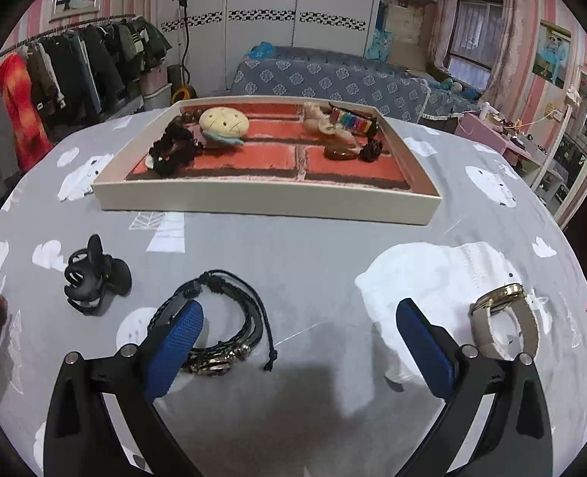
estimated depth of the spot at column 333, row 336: 5.2 inches
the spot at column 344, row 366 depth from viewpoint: 4.7 inches
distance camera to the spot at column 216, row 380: 4.3 inches
